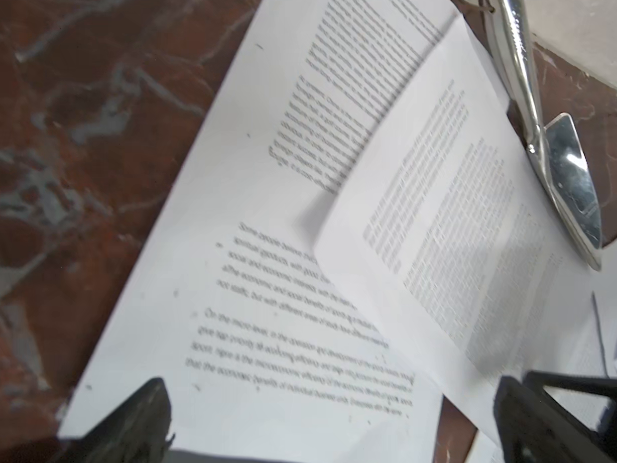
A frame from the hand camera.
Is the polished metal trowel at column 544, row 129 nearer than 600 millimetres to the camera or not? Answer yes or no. Yes
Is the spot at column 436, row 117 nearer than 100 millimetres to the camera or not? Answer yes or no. No
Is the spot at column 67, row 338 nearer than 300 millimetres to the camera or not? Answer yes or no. Yes
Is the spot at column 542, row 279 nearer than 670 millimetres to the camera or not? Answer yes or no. Yes
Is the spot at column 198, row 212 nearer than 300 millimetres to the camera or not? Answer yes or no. Yes
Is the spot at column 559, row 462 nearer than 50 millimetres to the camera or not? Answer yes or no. No
